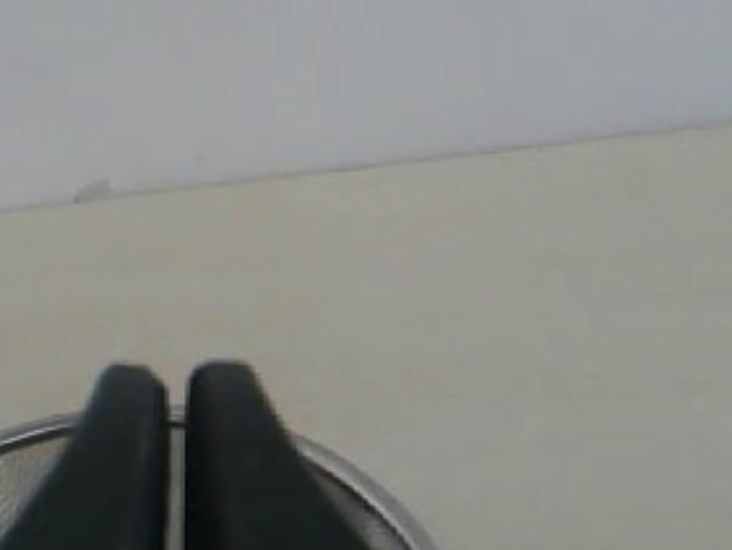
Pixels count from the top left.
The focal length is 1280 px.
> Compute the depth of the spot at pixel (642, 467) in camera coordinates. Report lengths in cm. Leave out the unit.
47.3
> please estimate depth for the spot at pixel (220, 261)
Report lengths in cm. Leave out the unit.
60.1
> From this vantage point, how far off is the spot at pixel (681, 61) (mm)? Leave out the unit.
599
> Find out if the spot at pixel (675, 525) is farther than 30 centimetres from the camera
Yep.
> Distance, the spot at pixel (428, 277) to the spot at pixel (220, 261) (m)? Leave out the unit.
0.099
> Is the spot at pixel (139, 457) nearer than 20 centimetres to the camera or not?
Yep.
